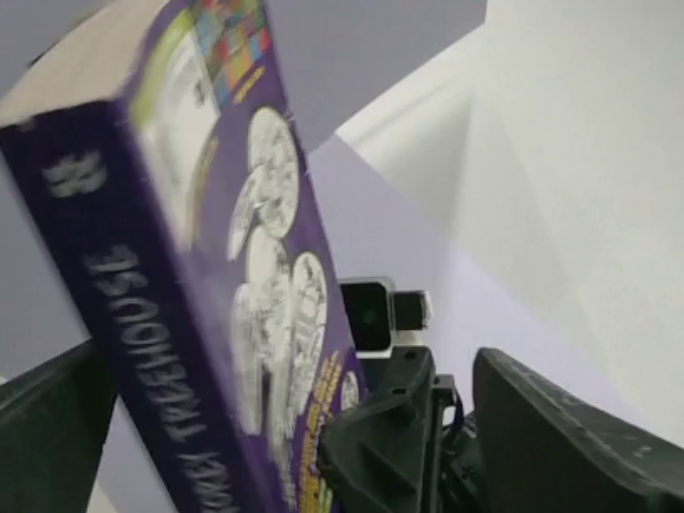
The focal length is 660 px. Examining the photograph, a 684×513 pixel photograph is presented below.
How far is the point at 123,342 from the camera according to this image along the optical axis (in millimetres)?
118

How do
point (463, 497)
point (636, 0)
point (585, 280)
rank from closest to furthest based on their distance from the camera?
1. point (463, 497)
2. point (585, 280)
3. point (636, 0)

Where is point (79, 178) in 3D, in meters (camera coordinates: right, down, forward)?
(-0.041, -0.012, 0.101)

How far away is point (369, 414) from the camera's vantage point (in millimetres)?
271

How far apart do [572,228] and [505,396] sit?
3.153 ft

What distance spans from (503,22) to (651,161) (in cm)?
38.0

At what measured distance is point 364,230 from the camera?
1021mm

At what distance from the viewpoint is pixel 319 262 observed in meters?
0.25

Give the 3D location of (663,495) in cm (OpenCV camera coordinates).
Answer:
(3.4, 2.6, 7.0)

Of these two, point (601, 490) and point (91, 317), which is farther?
point (91, 317)

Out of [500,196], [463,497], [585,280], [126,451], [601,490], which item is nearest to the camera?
[601,490]

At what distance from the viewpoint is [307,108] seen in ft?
3.20

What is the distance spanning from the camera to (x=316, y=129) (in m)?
1.03

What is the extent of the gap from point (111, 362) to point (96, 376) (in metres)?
0.01

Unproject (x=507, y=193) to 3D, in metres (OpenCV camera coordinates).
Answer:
(0.264, -0.100, 1.064)

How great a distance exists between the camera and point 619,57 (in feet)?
3.89

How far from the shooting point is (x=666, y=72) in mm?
1164

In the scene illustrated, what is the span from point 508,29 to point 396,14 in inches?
14.06

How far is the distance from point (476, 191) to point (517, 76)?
0.846ft

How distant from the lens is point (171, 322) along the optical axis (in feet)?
0.39

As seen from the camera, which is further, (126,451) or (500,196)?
(500,196)

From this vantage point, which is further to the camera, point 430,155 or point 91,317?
point 430,155

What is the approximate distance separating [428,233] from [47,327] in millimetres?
572
